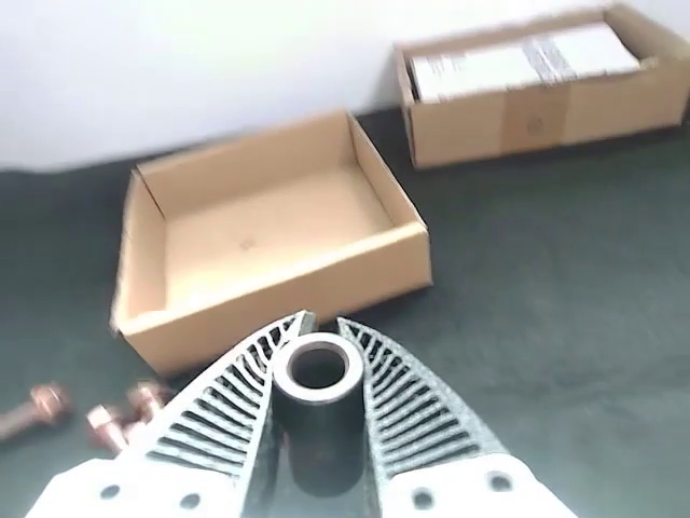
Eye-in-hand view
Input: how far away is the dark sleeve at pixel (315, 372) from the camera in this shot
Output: 11.3cm
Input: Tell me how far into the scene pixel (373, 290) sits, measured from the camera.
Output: 25.8cm
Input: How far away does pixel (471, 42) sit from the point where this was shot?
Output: 38.8cm
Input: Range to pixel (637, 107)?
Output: 32.3cm
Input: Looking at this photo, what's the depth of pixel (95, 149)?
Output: 44.6cm
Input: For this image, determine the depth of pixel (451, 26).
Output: 38.7cm
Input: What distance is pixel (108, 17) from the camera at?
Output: 37.2cm
